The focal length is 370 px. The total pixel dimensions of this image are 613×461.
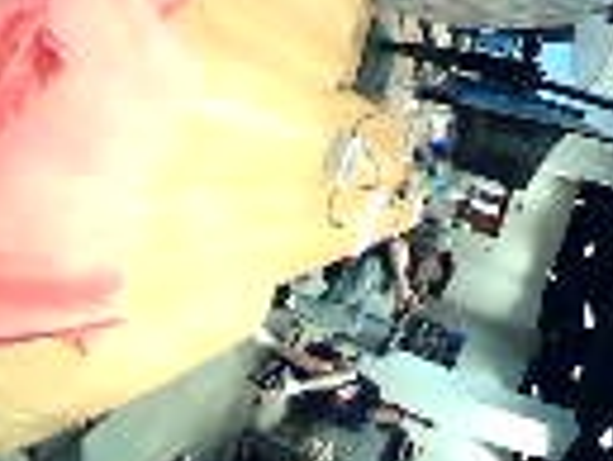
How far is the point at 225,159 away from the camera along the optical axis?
415mm

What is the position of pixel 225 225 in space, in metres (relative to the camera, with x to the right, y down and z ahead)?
(-0.104, -0.004, 0.467)

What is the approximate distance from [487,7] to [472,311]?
585.6 cm

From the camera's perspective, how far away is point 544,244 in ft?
17.529

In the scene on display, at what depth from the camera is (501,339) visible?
5315 millimetres

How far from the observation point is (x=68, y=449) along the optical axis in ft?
1.393

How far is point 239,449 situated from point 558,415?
4.140 meters

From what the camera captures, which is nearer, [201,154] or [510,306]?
[201,154]

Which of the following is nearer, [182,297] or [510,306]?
[182,297]

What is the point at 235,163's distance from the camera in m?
0.438

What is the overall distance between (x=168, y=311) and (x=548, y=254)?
6.333 metres

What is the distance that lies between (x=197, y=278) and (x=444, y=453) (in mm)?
5170

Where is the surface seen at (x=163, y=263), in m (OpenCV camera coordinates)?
(-0.154, 0.040, 0.385)

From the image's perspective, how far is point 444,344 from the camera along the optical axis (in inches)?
208.28

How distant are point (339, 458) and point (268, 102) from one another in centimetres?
448.1

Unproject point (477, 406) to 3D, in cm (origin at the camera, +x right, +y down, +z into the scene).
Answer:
(228.9, 244.3, 455.2)

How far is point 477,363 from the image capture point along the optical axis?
209.28 inches

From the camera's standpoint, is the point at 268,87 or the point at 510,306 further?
the point at 510,306

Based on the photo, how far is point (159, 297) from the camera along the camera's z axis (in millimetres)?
398

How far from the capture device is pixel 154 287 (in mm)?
385

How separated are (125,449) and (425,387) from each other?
4.222 meters
